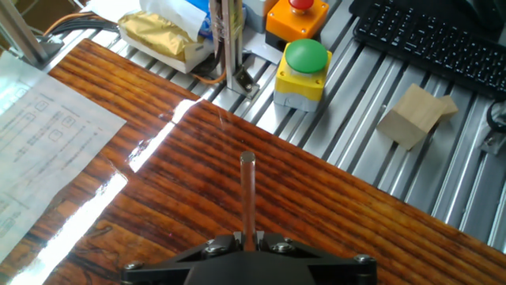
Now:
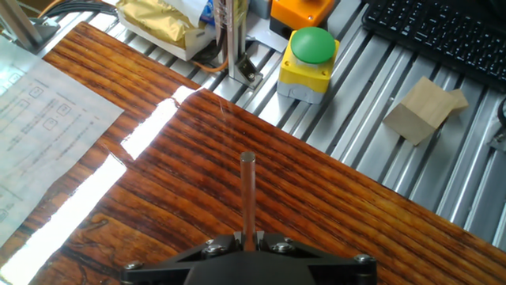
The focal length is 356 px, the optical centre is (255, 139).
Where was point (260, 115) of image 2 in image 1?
[258, 124]
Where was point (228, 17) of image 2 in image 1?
[225, 31]
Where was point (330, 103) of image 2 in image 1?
[325, 111]
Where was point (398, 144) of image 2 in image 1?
[392, 149]
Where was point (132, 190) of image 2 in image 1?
[135, 197]
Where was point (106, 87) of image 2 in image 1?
[109, 100]
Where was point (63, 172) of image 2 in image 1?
[68, 181]
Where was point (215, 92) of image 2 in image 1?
[214, 102]
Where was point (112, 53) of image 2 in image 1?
[115, 68]
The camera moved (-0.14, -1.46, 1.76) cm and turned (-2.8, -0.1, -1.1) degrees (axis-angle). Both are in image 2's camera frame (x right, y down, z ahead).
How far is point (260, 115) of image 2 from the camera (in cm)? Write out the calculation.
Match in image 1: (258, 124)
Lens distortion: small
Corrected for the turn = (258, 124) rotated by (2.8, 0.1, 1.1) degrees = (259, 107)
Shift in y = 107 - 115 = -8 px, too small to triangulate
Depth ~ 52.6 cm
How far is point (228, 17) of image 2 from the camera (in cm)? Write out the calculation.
Match in image 1: (225, 31)
Lens distortion: small
Corrected for the turn = (225, 31) rotated by (2.8, 0.1, 1.1) degrees = (227, 11)
Shift in y = 11 - 17 = -6 px, too small to triangulate
Depth ~ 43.6 cm
